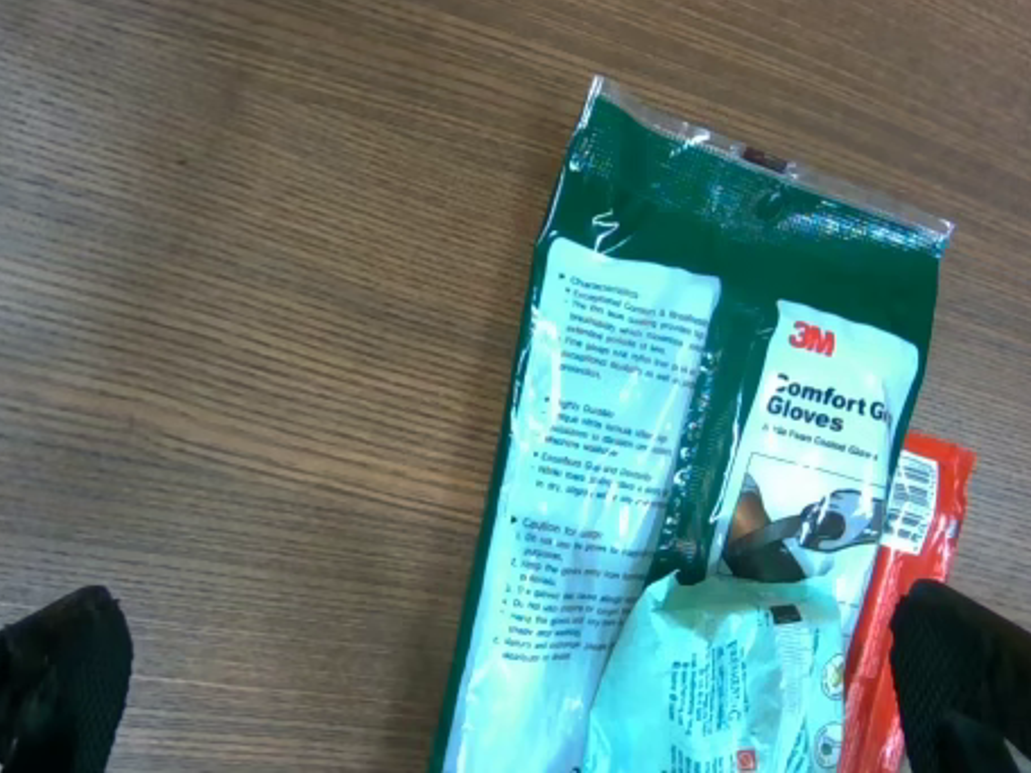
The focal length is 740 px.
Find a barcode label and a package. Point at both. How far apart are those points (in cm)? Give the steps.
Barcode label: pixel (914, 478), depth ≈ 23.8 cm
Package: pixel (724, 265), depth ≈ 21.3 cm
Difference across the image ≈ 9.6 cm
Depth difference = 23.8 - 21.3 = 2.5 cm
Distance = sqrt(difference across the image^2 + depth difference^2) = sqrt(9.6^2 + 2.5^2) = 9.9 cm
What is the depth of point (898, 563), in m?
0.236
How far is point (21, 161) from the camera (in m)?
0.177
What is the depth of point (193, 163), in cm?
18.7
